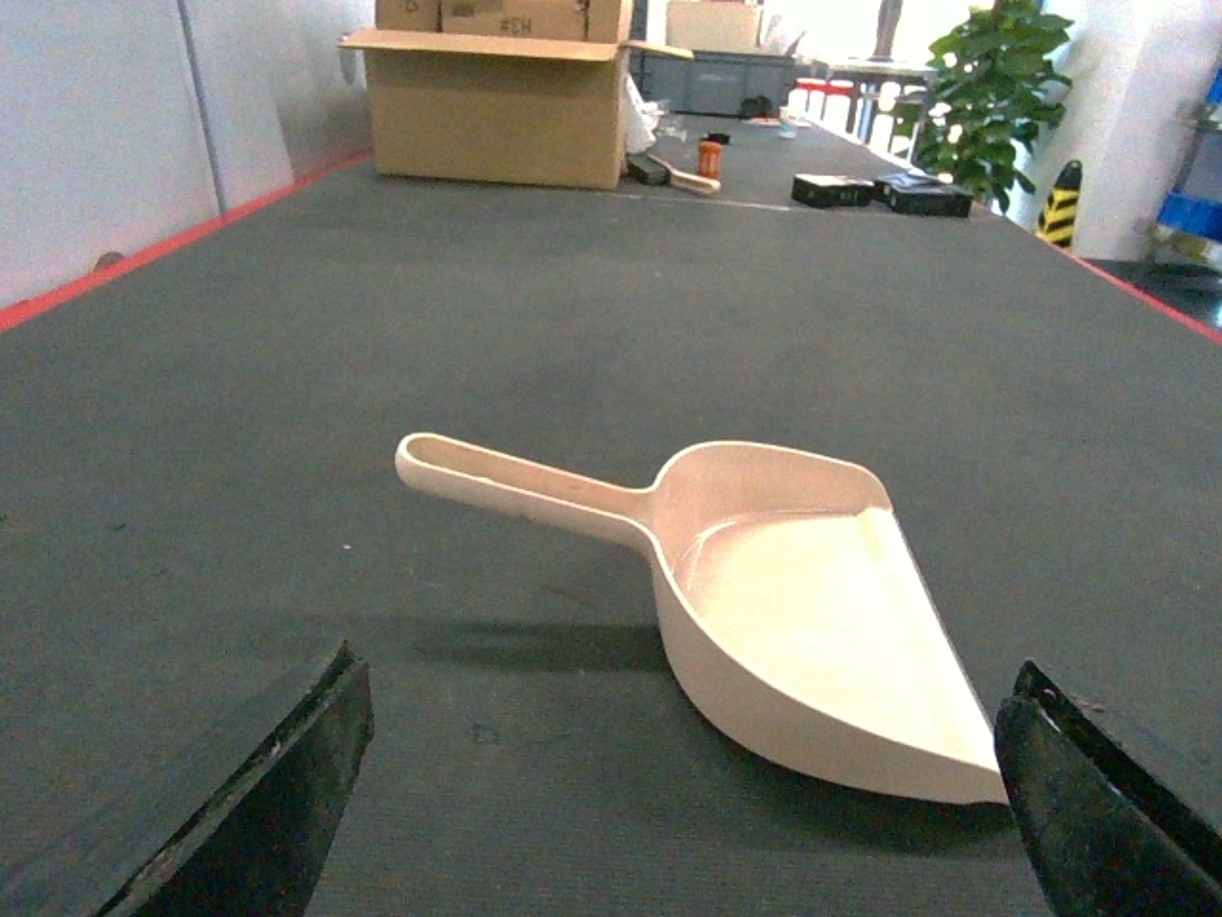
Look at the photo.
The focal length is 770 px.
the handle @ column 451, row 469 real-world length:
12.7 cm.
